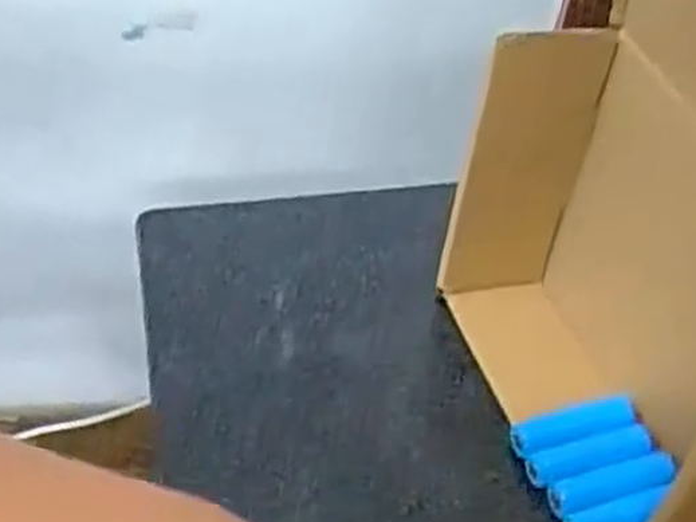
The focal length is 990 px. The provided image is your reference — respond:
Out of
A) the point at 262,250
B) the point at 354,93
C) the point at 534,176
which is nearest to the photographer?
the point at 534,176

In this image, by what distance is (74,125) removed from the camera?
737 millimetres

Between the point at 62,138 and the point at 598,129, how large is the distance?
18.41 inches

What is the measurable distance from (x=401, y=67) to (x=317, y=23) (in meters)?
0.13

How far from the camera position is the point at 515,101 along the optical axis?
38.7cm

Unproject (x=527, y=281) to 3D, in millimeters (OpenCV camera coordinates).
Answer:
(84, 9, 461)

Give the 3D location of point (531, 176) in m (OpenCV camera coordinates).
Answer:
(0.079, -0.036, 0.424)

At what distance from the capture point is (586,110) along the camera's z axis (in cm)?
39.9

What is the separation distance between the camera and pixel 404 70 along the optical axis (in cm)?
96.1

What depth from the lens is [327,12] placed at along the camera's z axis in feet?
2.72

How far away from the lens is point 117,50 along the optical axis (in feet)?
2.25

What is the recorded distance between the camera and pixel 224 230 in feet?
1.55

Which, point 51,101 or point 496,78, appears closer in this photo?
point 496,78

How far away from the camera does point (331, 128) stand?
1.02 metres

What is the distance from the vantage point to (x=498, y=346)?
482 millimetres

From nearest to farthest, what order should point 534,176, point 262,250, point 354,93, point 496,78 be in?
point 496,78
point 534,176
point 262,250
point 354,93

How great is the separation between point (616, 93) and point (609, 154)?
3.6 cm

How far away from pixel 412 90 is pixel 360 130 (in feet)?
0.29

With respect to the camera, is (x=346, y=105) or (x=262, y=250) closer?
(x=262, y=250)

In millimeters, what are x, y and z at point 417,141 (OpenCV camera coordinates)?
(76, -130, 1081)

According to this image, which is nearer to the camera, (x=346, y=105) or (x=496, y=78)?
(x=496, y=78)

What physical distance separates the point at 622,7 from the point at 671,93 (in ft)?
0.15
